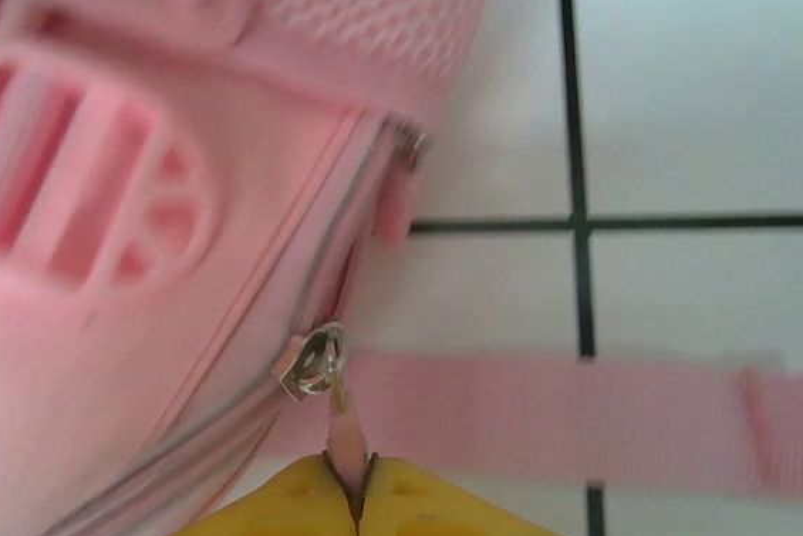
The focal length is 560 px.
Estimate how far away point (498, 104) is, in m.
0.14
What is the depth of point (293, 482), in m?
0.08
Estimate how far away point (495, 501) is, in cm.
12.4
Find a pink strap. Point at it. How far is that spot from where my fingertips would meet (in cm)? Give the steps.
Where the fingertips would meet: pixel (360, 494), depth ≈ 9.3 cm
Pink strap: pixel (576, 417), depth ≈ 12.5 cm
Forward = object depth - fingertip depth = 12.5 - 9.3 = 3.2 cm
Right of the fingertips ≈ 4.9 cm
Down from the fingertips ≈ -0.5 cm
Distance = √(forward² + right² + down²) = √(3.2² + 4.9² + (-0.5)²) = 5.9 cm
